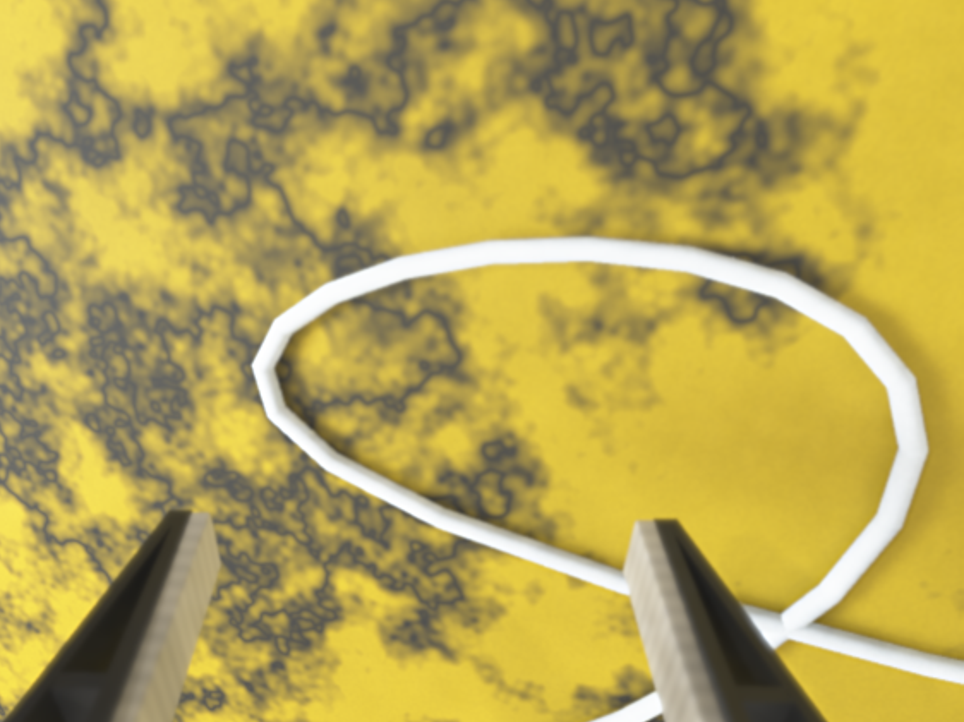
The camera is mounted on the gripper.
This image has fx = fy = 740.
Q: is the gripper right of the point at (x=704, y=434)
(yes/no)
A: no
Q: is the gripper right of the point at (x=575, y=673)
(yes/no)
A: no
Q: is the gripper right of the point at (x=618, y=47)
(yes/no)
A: no
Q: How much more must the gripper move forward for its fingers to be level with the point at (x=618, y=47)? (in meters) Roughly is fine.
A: 0.04 meters
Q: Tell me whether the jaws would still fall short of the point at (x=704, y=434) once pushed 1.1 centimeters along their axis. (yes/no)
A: yes
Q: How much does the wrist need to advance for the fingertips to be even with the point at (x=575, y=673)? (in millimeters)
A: 17 millimeters
